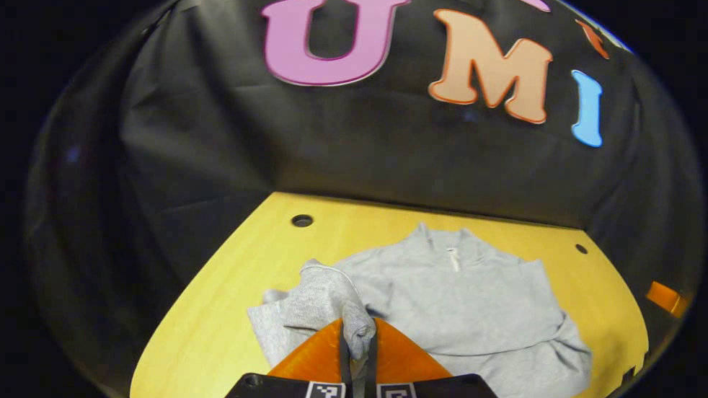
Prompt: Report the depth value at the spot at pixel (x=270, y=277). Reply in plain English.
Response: The depth is 13.3 inches.

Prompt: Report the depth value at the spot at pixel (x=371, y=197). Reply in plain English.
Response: The depth is 22.0 inches.

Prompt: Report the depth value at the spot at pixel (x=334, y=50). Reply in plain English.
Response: The depth is 15.6 inches.

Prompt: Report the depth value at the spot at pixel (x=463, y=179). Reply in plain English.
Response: The depth is 19.6 inches.

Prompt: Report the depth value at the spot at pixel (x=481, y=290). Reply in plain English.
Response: The depth is 12.3 inches.

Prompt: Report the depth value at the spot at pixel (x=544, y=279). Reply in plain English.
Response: The depth is 11.7 inches.

